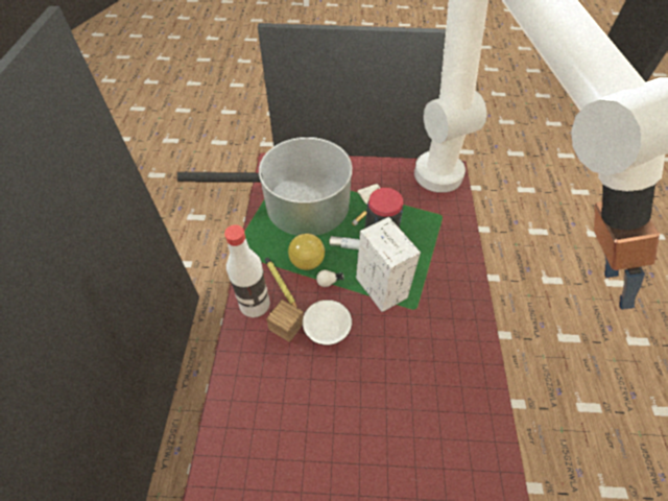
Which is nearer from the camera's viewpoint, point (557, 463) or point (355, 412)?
point (355, 412)

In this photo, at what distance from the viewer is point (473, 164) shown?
2279mm

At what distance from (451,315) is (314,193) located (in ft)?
1.401

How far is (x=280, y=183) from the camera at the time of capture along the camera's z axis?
3.494ft

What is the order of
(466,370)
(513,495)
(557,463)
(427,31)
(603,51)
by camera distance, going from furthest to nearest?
(557,463), (427,31), (466,370), (513,495), (603,51)

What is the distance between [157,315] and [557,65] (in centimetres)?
127.1

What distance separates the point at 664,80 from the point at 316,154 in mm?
675

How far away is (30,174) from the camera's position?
0.810m

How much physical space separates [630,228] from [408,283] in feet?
1.203

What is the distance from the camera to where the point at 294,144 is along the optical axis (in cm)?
100.5

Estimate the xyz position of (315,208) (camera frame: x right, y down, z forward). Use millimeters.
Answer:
(-38, -87, 900)

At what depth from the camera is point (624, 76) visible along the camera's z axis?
20.19 inches

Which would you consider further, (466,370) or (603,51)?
(466,370)

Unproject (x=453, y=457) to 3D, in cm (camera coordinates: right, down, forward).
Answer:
(19.5, 33.8, 71.1)

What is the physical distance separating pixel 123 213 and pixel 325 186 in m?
0.547

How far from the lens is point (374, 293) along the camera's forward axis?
2.821 feet

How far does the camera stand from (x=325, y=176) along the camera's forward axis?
1078 millimetres

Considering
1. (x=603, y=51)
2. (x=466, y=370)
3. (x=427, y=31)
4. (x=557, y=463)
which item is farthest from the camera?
(x=557, y=463)

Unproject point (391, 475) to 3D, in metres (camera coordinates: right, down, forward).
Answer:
(0.092, 0.359, 0.695)

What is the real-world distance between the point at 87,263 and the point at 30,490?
0.462 m

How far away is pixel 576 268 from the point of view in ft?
6.225

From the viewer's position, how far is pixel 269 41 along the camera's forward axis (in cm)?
112.3

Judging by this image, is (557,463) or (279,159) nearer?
(279,159)
